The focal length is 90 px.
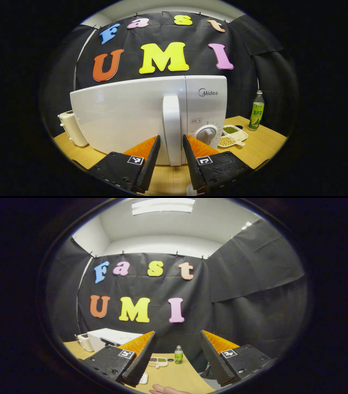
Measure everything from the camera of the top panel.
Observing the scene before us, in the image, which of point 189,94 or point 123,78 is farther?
point 123,78

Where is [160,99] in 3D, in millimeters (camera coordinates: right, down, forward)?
(-17, 0, 116)

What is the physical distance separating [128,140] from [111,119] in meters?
0.05

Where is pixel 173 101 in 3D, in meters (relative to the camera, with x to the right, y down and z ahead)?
(0.000, 0.003, 0.105)

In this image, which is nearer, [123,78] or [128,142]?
[128,142]

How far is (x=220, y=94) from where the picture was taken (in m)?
0.12

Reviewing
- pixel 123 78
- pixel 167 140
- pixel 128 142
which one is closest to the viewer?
pixel 167 140

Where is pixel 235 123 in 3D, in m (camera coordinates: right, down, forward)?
(0.347, 0.151, 0.376)

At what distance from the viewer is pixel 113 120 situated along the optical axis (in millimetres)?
119

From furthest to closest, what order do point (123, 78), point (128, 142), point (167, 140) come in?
point (123, 78) → point (128, 142) → point (167, 140)

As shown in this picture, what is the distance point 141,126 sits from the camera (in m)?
0.12

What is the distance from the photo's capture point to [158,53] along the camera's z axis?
1.743 ft

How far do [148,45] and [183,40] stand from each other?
28.1 centimetres

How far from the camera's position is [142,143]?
4.01 inches

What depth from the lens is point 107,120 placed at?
4.70 inches

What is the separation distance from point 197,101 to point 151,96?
63mm

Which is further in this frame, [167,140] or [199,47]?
[199,47]

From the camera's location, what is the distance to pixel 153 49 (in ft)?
1.73

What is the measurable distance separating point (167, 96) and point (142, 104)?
0.04 metres

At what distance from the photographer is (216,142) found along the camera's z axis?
13.2cm

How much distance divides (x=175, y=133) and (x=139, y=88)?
0.274ft

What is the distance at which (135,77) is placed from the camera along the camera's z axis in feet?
1.71

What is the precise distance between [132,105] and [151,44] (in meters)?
0.64
